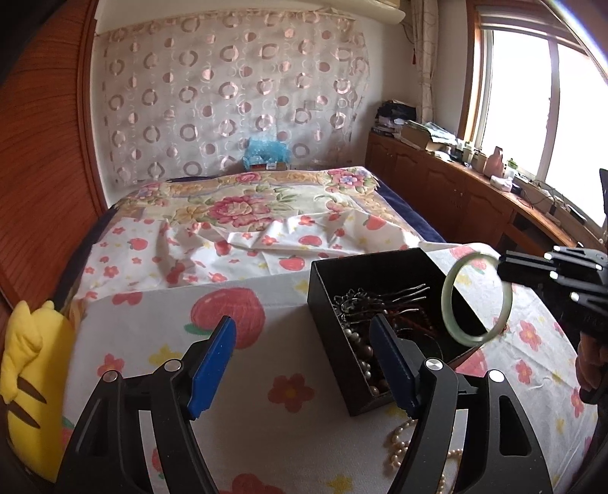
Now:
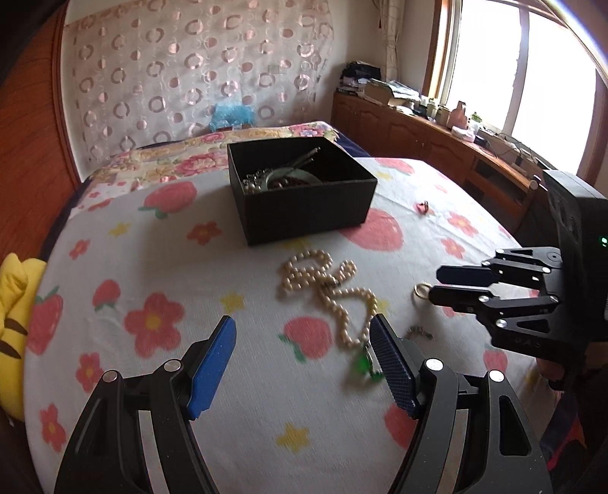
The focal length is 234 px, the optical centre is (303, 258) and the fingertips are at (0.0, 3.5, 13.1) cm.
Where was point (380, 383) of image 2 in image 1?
out of view
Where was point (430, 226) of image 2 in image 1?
[507, 350]
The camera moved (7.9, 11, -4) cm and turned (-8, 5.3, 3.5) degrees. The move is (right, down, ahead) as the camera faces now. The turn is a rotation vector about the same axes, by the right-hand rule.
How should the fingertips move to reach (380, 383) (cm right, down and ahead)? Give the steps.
Match in image 1: out of view, so can't triangulate
Estimated depth ≈ 13.4 cm
Right of the camera ≈ 5.1 cm
Down from the camera ≈ 8.3 cm
From the fingertips = (right, down, depth) - fingertips = (5.1, 8.3, 13.4) - (0.0, 3.5, 13.1) = (5.1, 4.8, 0.3) cm
Between the fingers? no
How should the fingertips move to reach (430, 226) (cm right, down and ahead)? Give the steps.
Match in image 1: (507, 350)
Lens distortion: too large to triangulate
Estimated depth ≈ 26.2 cm
Right of the camera ≈ 15.9 cm
Down from the camera ≈ -4.0 cm
From the fingertips = (right, down, depth) - fingertips = (15.9, -4.0, 26.2) - (0.0, 3.5, 13.1) = (15.9, -7.5, 13.1) cm
Between the fingers? no
